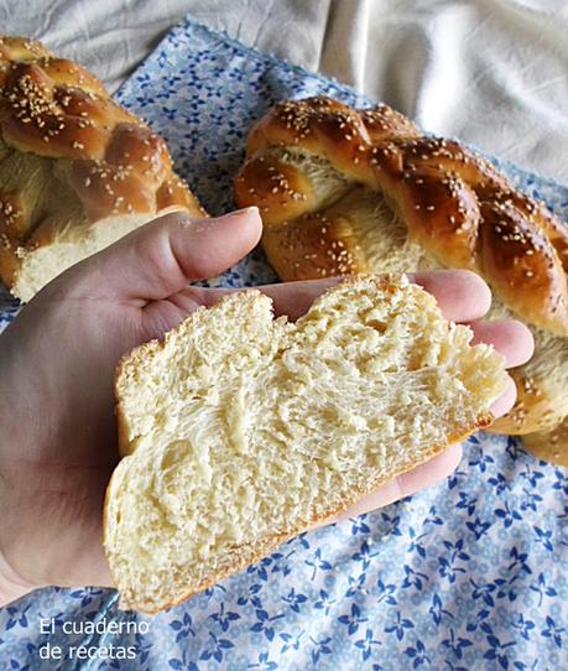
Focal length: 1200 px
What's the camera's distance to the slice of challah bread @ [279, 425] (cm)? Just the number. 30.8
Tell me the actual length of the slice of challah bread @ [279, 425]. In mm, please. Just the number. 105
